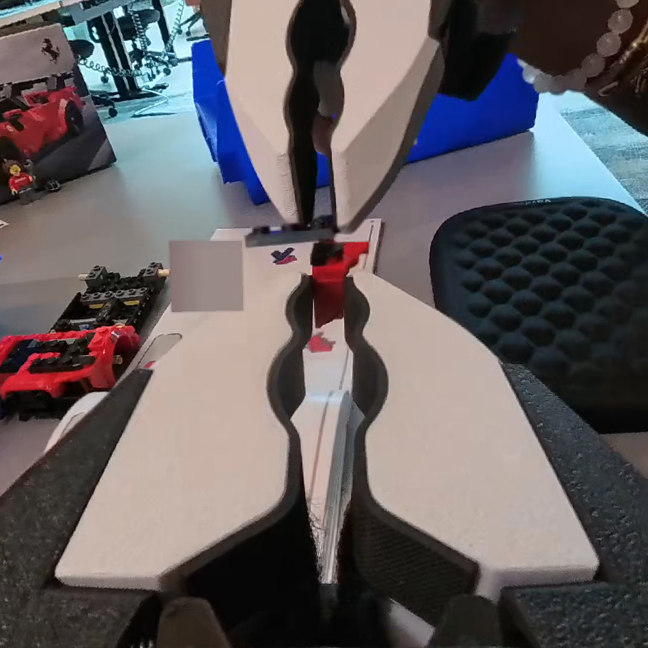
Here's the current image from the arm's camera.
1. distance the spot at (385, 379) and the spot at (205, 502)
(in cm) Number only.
3.6
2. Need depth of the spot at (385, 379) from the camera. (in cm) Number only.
9.3
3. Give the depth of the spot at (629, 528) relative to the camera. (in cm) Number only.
6.8
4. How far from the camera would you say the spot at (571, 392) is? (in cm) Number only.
21.4
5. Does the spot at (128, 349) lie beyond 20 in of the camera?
no
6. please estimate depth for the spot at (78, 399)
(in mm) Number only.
272
